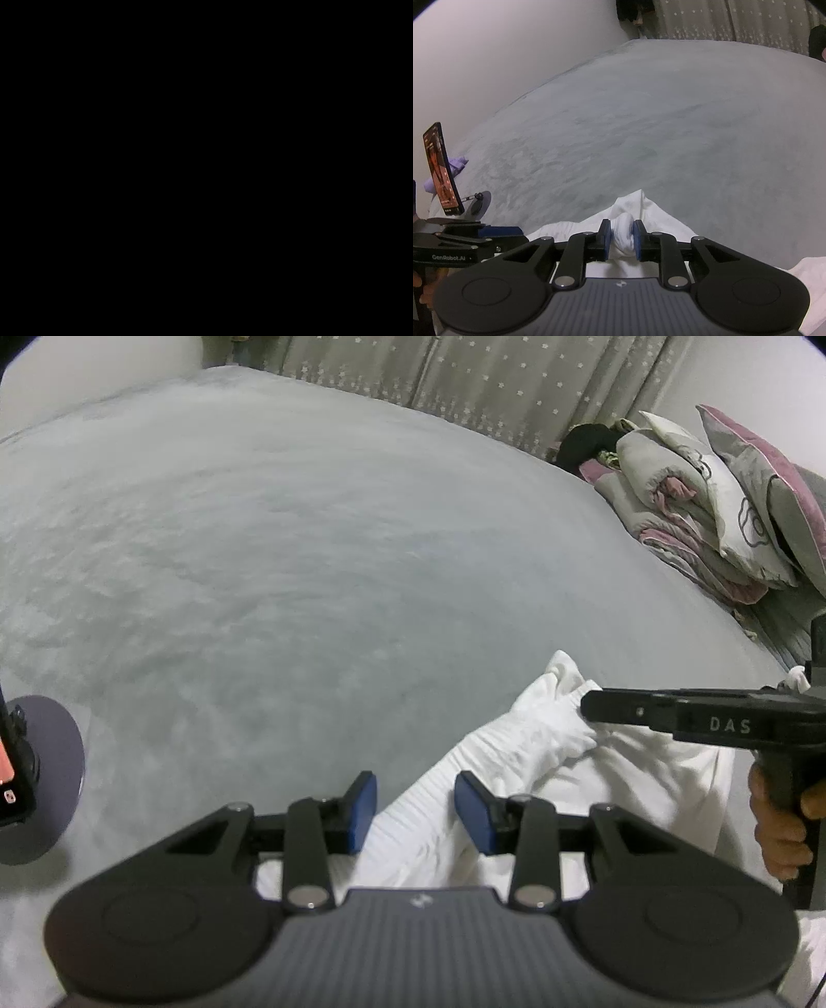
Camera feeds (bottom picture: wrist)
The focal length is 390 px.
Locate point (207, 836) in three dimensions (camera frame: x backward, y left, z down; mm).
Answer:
(-77, 52, 36)

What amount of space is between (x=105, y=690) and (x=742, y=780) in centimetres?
50.6

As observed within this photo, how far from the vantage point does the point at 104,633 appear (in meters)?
0.154

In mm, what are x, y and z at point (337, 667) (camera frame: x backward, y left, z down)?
(-200, 45, -11)

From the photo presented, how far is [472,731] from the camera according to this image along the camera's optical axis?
0.203m

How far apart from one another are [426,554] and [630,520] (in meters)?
0.852

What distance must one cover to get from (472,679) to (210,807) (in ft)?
0.530

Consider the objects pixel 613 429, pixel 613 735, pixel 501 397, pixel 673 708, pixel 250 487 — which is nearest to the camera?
pixel 673 708

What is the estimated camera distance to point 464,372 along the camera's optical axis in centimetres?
164.4

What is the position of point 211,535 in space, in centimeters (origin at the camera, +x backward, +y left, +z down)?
(-23.9, 15.8, -11.3)

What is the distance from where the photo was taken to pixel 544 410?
69.36 inches

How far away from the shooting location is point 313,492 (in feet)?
1.105

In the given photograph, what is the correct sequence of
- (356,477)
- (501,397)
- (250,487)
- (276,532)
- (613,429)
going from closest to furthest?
1. (276,532)
2. (250,487)
3. (356,477)
4. (613,429)
5. (501,397)

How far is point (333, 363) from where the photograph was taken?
1.611 meters

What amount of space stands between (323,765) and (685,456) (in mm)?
1222

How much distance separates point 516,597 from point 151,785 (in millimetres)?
302

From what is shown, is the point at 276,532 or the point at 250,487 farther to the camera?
the point at 250,487

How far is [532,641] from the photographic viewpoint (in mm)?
283

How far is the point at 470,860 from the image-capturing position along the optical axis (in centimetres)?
14.3

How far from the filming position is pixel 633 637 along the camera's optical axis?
0.371 m

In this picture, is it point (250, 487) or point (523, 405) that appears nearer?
point (250, 487)

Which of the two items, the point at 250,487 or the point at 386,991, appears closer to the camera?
the point at 386,991

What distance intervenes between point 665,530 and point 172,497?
1.052 meters
